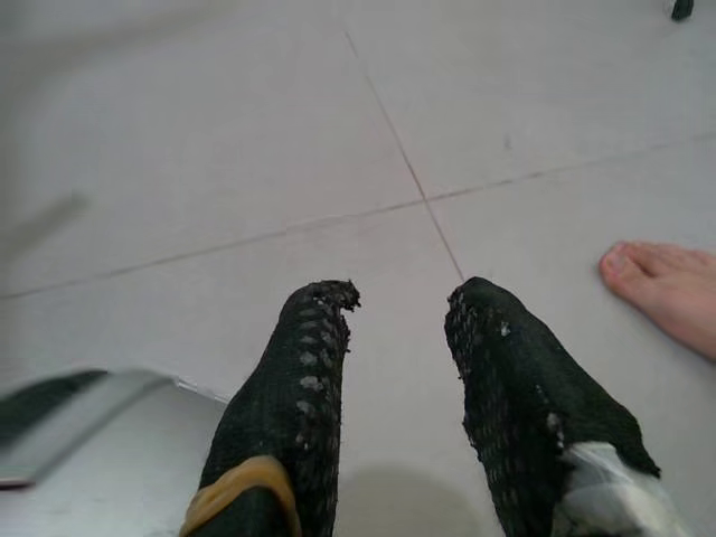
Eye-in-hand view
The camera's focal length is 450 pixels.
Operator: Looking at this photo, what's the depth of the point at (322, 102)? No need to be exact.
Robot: It's about 59 cm away.
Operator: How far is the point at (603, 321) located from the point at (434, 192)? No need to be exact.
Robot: I'd say 22 cm.
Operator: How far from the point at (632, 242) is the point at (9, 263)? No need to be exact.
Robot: Just about 65 cm.
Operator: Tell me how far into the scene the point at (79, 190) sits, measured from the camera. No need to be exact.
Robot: 50 cm or so.
